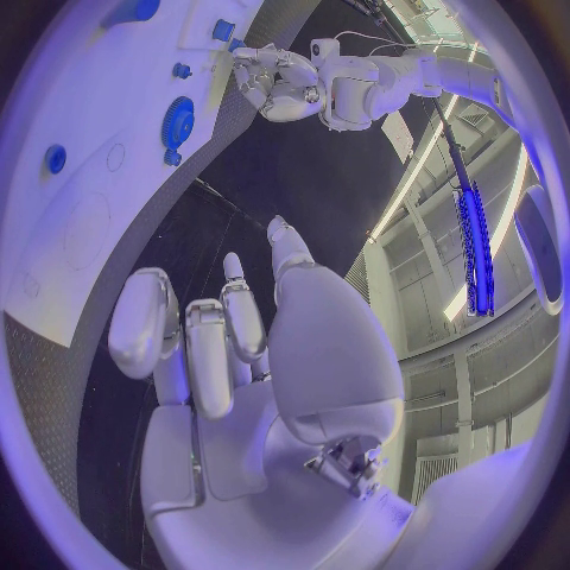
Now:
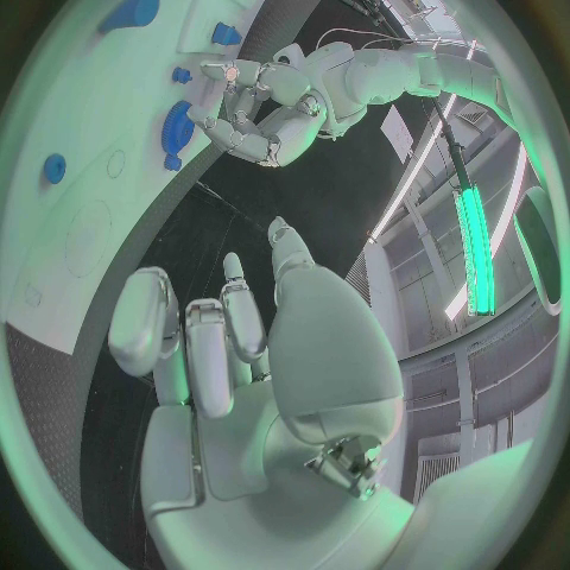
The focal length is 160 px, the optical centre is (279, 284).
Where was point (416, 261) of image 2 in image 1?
[415, 262]
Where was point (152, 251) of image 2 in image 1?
[151, 247]
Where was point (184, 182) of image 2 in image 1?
[184, 178]
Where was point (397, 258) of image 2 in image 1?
[396, 258]
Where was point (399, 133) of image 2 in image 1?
[400, 133]
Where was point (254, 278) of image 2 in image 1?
[254, 277]
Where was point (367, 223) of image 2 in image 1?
[367, 223]
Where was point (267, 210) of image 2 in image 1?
[267, 209]
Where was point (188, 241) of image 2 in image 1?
[187, 239]
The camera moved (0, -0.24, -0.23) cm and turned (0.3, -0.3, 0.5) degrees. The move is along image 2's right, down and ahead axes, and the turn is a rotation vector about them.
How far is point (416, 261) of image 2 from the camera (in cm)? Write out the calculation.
Match in image 1: (415, 262)
Lens distortion: too large to triangulate
Depth by eye: about 234.9 cm
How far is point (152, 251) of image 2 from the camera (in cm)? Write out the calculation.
Match in image 1: (151, 247)
Lens distortion: too large to triangulate
Depth by eye: about 63.0 cm
